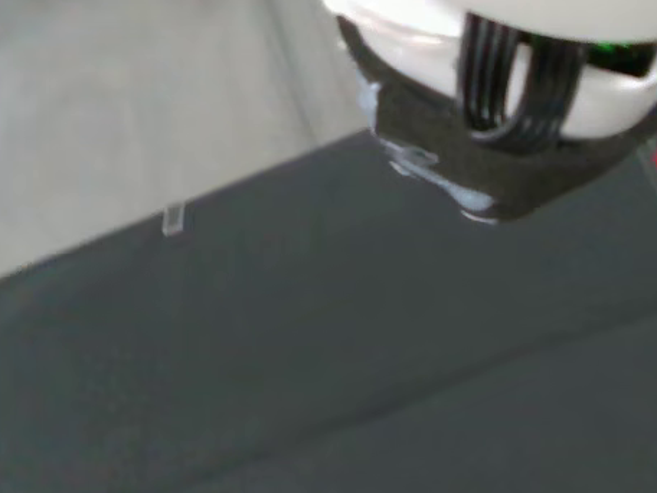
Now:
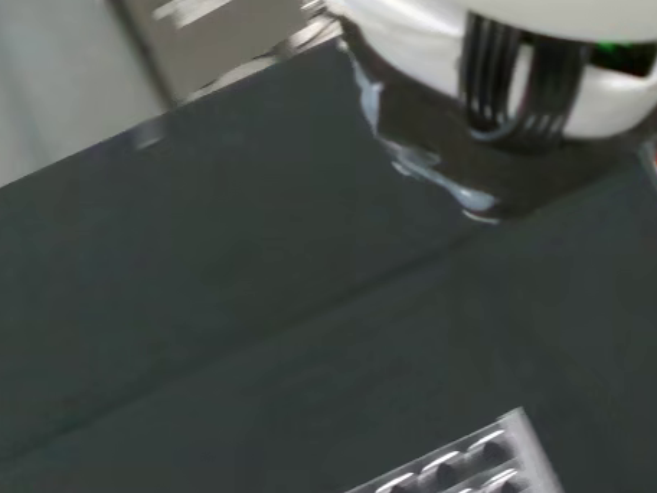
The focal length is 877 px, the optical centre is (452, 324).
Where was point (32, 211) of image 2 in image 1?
[338, 184]
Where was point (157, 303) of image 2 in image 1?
[468, 289]
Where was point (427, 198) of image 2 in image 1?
out of view
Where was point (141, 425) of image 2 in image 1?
[455, 420]
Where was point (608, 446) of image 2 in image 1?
out of view
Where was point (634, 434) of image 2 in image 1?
out of view
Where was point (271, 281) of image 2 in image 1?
[594, 276]
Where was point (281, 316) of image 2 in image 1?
[607, 315]
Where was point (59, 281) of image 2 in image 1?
[366, 258]
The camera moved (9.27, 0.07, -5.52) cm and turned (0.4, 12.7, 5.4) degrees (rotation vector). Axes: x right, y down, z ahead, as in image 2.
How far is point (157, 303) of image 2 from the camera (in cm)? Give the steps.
In image 1: (468, 289)
Lens distortion: small
With the camera's turn undone = (468, 289) rotated by (-0.4, -12.7, -5.4) degrees = (268, 302)
Disparity in x = 268 - 157 = 111 px
Pixels from centre = 268 - 452 = -184 px
Depth = (focal length * move right - pixels from centre * move ahead) / disparity = (877 * 9.27 - (-184) * (-5.52)) / 111 = (8129.79 - 1015.68) / 111 = 7114.11 / 111 = 64.1 cm
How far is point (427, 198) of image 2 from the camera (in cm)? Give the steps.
In image 1: out of view, so can't triangulate
Estimated depth ~ 66.3 cm
